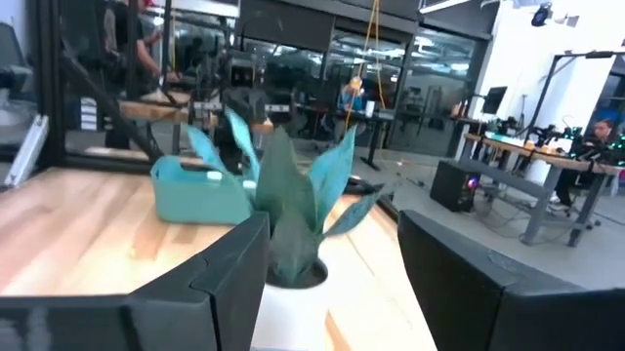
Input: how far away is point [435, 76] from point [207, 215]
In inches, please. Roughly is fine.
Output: about 222 inches
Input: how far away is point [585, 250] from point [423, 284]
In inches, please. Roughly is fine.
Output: about 152 inches
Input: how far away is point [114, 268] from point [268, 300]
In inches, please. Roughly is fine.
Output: about 9 inches
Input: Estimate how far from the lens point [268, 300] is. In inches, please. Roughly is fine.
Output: about 12 inches
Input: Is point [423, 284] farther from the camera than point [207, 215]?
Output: no
